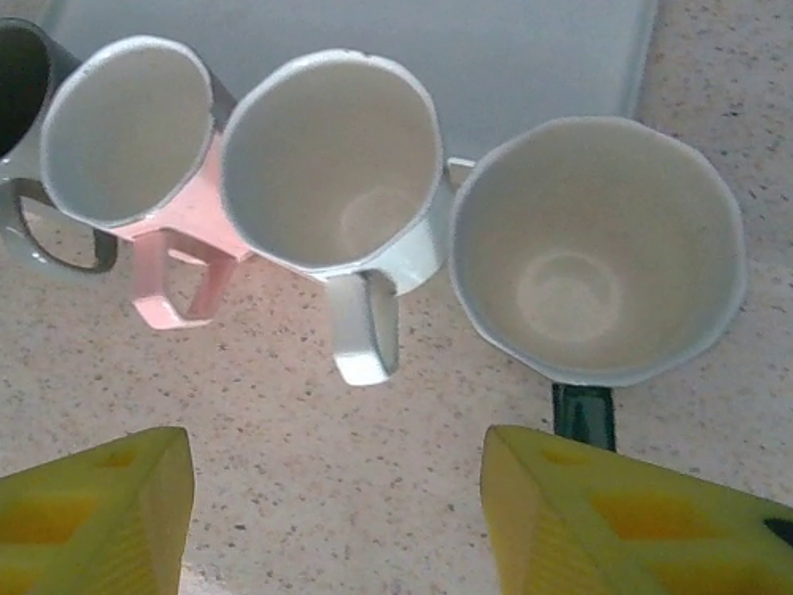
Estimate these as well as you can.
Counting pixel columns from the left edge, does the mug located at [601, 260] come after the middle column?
Yes.
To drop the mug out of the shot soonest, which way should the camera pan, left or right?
Left.
